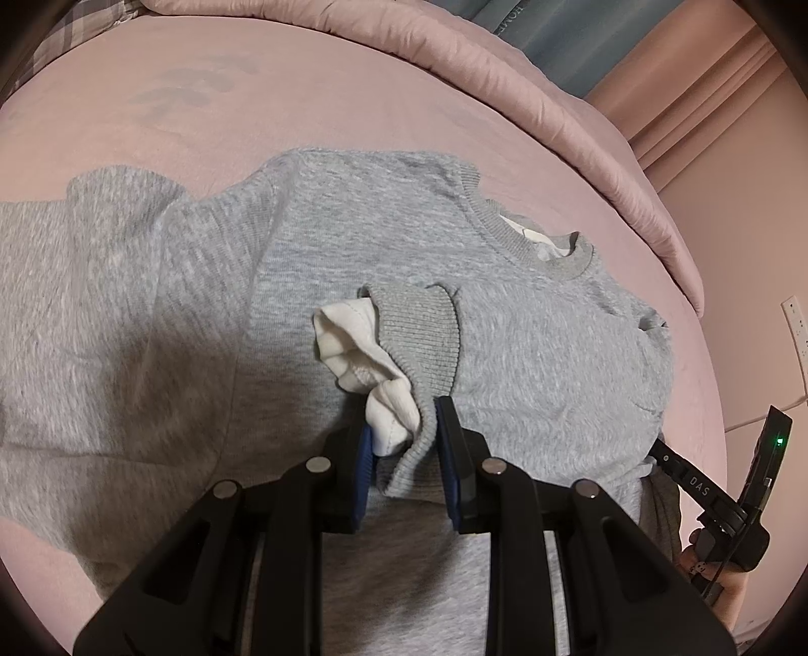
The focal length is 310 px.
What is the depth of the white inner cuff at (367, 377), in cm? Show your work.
Physical span ≈ 5.6 cm
Opposite edges: (335, 302), (400, 450)
Apparent span = √((400 − 335)² + (450 − 302)²) = 162 px
Distance = focal length × physical span / apparent span = 310 × 5.6 / 162 = 10.7 cm
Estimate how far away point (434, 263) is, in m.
0.15
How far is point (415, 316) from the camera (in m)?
0.12
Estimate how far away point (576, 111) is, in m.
0.63
